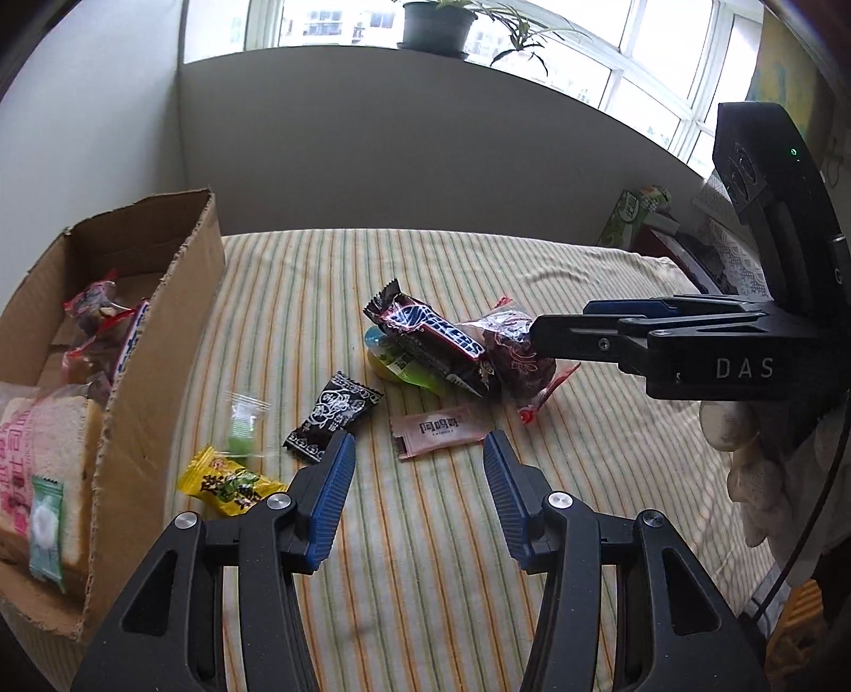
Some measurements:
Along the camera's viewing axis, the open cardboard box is 4 in out.
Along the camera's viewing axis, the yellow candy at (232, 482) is 4 in out.
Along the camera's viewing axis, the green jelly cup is 6 in out.
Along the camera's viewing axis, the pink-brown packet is 6 in out.
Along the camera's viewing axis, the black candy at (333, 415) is 6 in out.
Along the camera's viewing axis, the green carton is 28 in out.
